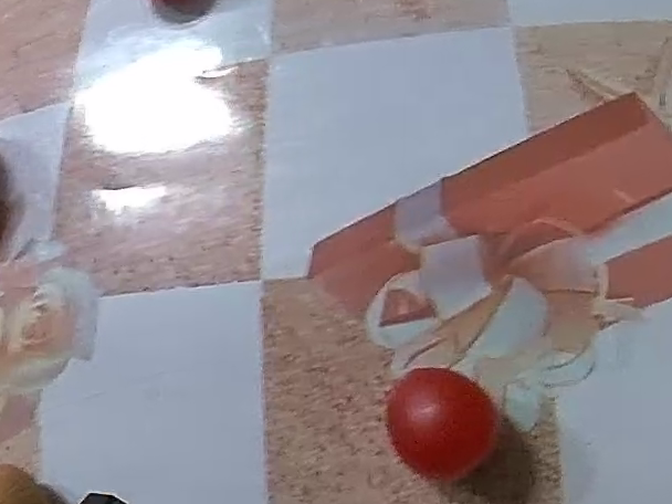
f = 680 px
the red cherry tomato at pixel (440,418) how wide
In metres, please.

About 0.023 metres

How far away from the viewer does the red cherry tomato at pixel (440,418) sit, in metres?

About 0.130 metres

